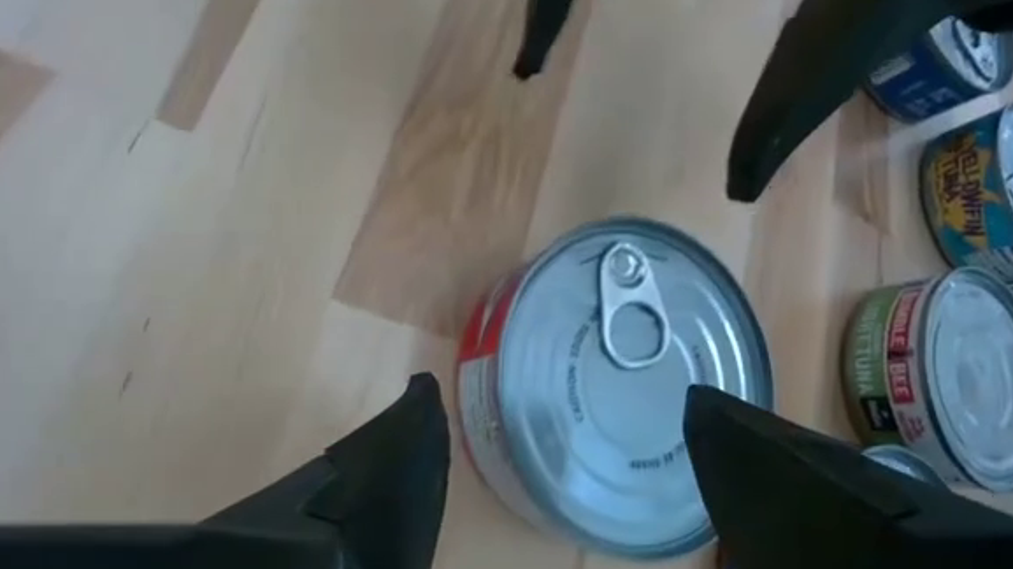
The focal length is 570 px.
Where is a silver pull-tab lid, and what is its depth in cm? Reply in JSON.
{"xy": [627, 285], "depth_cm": 14.4}
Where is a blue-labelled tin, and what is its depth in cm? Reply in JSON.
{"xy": [955, 67], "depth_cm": 24.9}
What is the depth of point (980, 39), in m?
0.264
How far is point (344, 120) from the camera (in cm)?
15.2
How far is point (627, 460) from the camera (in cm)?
13.4
